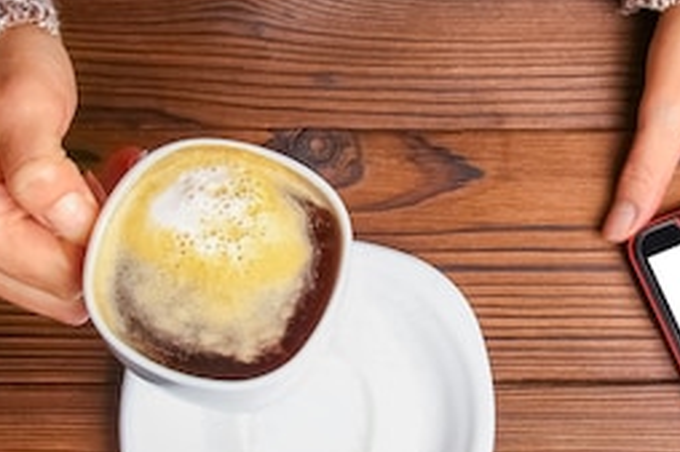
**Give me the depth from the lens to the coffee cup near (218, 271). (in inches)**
23.8 inches

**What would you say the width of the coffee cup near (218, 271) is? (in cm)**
7.7 centimeters

